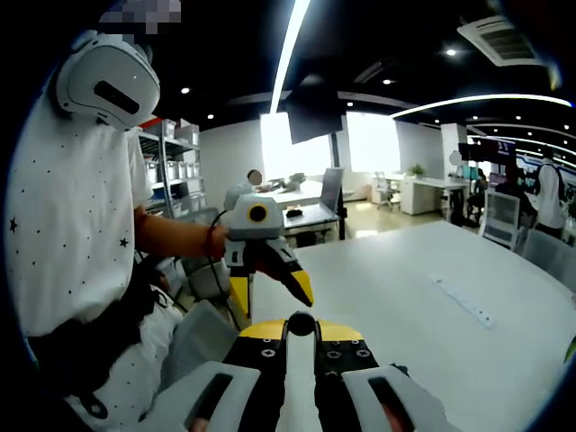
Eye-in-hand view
### Along the viewing direction, how far away is the dark stopper seen at <299, 322> (mm)?
approx. 116mm

### Along the viewing direction, how far away is the surface at <291, 132> (mm)?
approx. 1202mm

### Along the viewing direction, how far away is the surface at <389, 126> (mm)?
approx. 4414mm

### Along the viewing direction, how far away is the surface at <193, 279> (mm)?
approx. 1304mm

### Along the viewing direction, how far away is the surface at <234, 236> (mm)?
approx. 264mm

